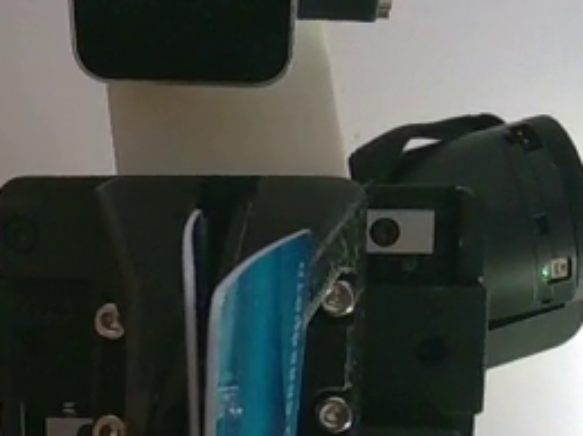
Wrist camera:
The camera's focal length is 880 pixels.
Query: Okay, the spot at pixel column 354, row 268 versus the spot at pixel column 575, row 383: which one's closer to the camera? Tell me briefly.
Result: The spot at pixel column 354, row 268, I think.
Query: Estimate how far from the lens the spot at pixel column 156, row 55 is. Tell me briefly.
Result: About 6.7 inches from the camera.
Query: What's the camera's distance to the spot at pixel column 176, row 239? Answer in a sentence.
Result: Its depth is about 5.5 inches.
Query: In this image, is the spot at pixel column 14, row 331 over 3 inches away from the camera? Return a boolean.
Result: true
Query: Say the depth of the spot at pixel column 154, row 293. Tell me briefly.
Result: 5.0 inches from the camera.
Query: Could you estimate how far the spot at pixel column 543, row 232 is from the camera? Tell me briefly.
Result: Estimated at 9.7 inches.
